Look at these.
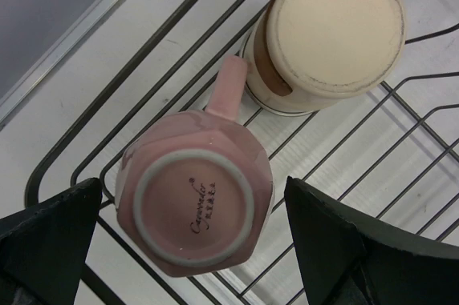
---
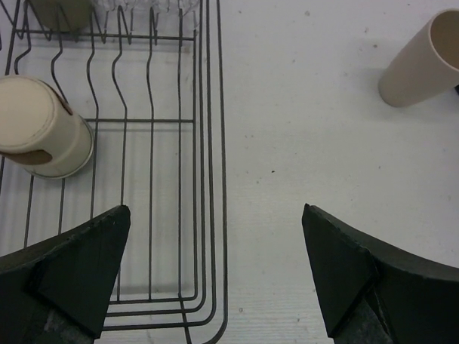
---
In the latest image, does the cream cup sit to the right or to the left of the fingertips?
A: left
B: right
A

